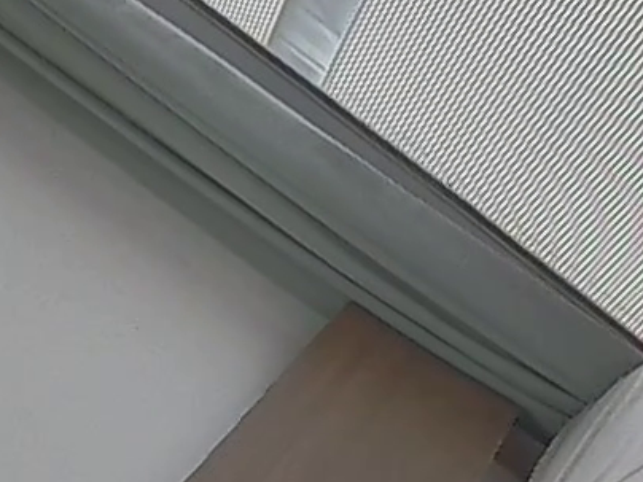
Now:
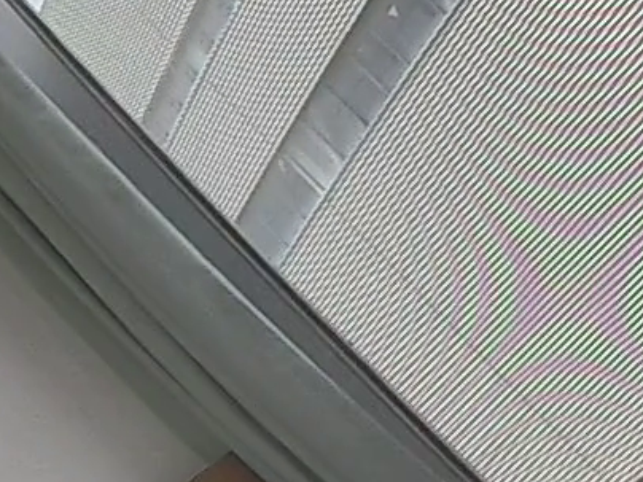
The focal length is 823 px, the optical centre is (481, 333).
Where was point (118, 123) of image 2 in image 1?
[191, 7]
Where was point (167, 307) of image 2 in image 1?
[278, 172]
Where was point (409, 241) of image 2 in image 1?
[504, 78]
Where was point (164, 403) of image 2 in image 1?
[278, 267]
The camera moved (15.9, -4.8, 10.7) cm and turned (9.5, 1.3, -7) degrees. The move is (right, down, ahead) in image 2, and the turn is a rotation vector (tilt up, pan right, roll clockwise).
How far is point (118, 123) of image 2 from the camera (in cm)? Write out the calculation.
Match in image 1: (191, 7)
Lens distortion: too large to triangulate
Depth by eye: about 148.2 cm
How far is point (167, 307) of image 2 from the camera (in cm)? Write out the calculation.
Match in image 1: (278, 172)
Lens distortion: too large to triangulate
Depth by eye: about 133.5 cm
